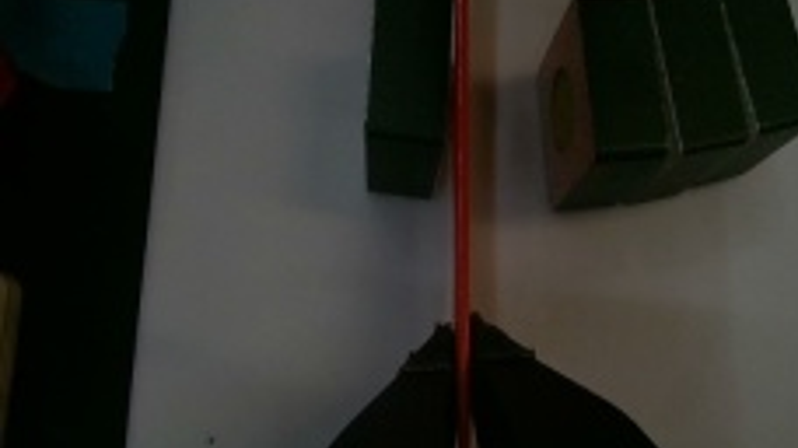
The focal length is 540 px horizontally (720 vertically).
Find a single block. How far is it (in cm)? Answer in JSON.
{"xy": [407, 78], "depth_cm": 12.0}
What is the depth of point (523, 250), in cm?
15.4
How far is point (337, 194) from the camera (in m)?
0.15
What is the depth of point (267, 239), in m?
0.15
